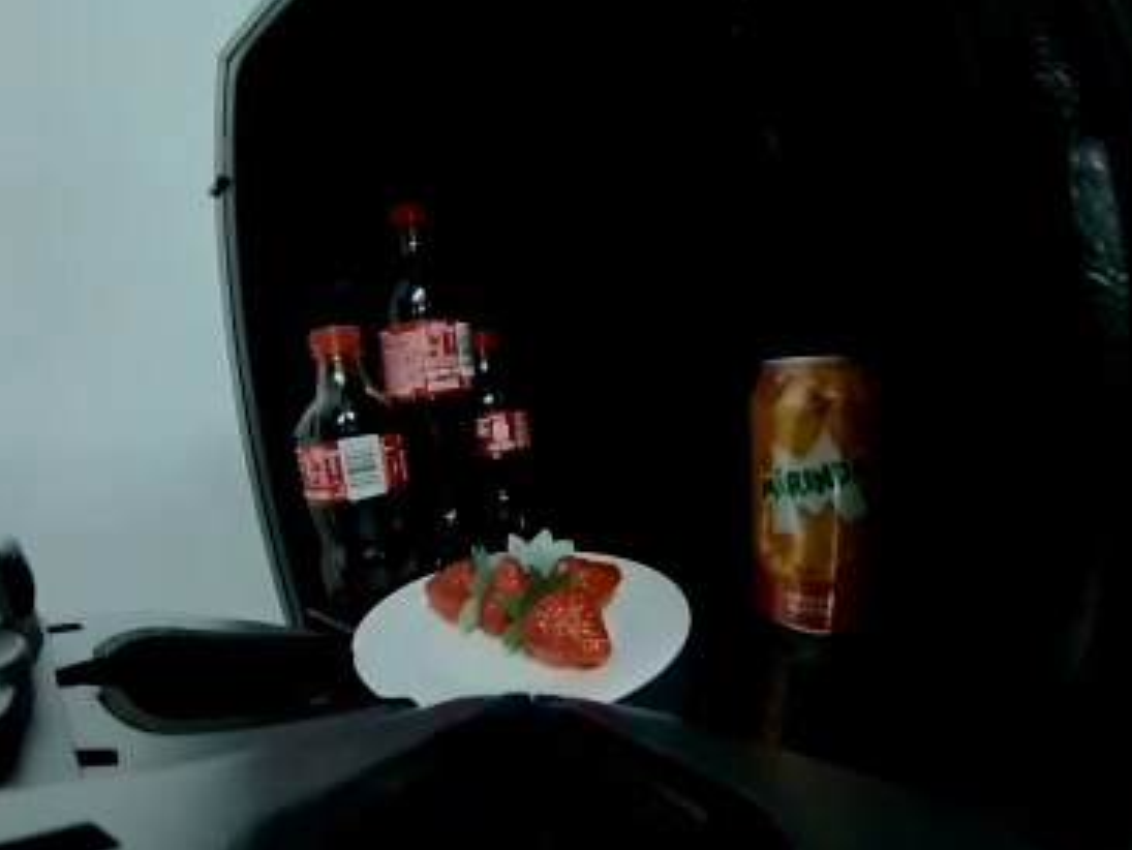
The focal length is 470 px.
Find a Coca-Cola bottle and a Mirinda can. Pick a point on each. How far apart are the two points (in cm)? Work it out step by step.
Coca-Cola bottle: at (352, 460), depth ≈ 22.8 cm
Mirinda can: at (814, 404), depth ≈ 15.2 cm
Gap in the image plane ≈ 19.3 cm
Depth gap = 22.8 - 15.2 = 7.6 cm
Distance = √(gap in the image plane² + depth gap²) = √(19.3² + 7.6²) = 20.7 cm
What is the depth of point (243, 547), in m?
0.55
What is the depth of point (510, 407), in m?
0.34
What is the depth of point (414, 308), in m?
0.27
